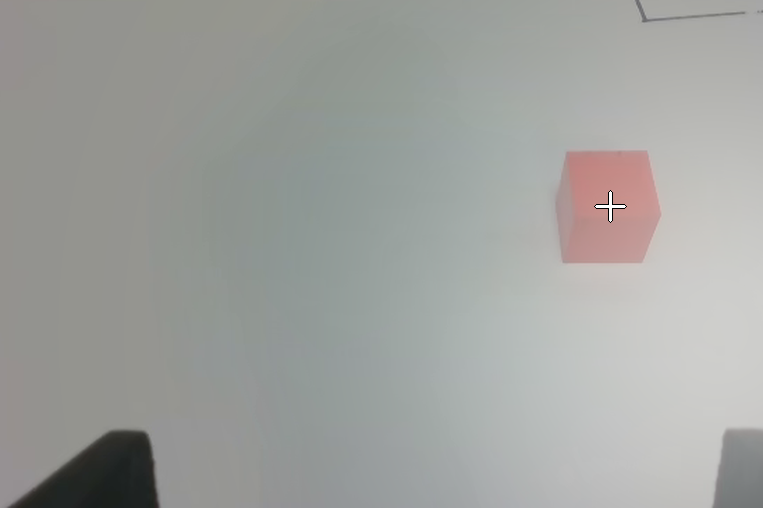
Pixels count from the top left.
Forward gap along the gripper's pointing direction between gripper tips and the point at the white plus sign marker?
18.2 centimeters
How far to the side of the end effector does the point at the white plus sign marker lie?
7.8 centimeters right
